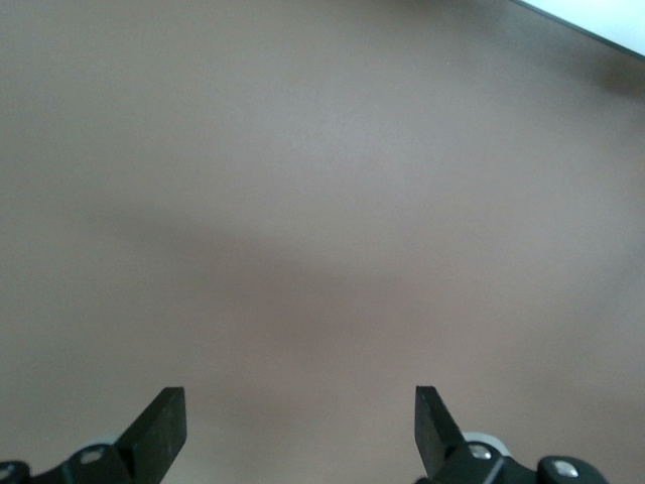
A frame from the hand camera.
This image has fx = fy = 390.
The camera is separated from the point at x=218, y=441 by 0.606 m.
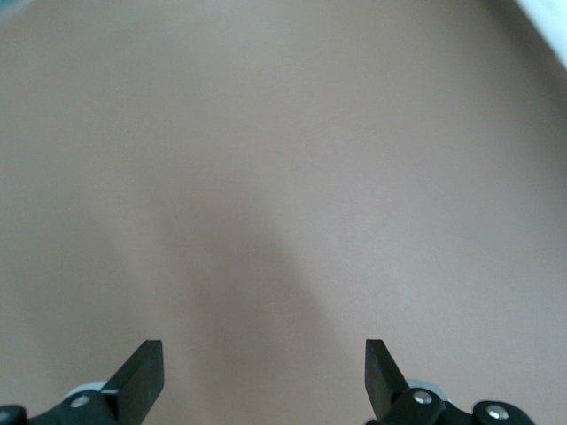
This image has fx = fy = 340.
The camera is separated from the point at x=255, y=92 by 0.403 m.
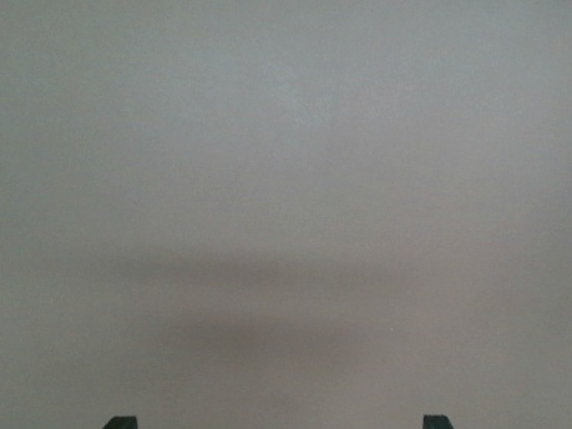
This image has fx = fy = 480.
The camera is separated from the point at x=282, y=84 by 0.539 m.
